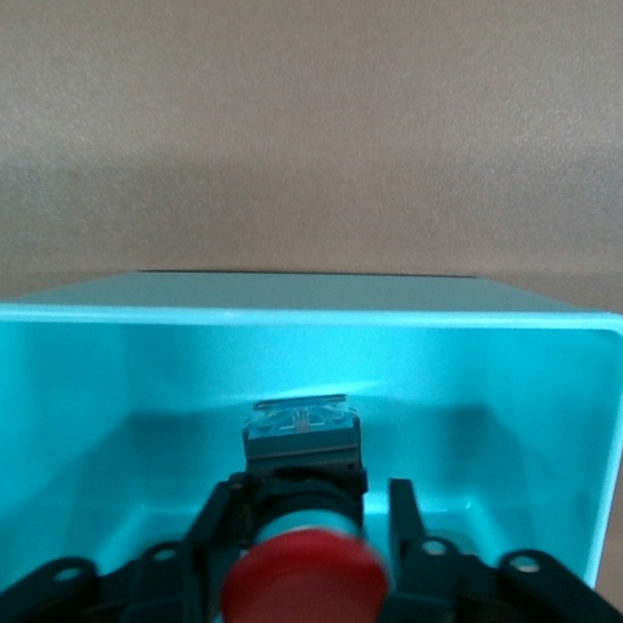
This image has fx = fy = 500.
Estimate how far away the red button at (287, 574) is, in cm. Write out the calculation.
Actual size ≈ 3.2 cm
Endpoints: (227, 574), (384, 574)
Size in the image = 384 − 227 = 157 px
Depth = focal length × actual size / size in the image = 500 × 3.2 / 157 = 10.2 cm
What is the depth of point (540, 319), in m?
0.10
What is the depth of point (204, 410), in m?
0.18
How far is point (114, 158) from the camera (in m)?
0.15
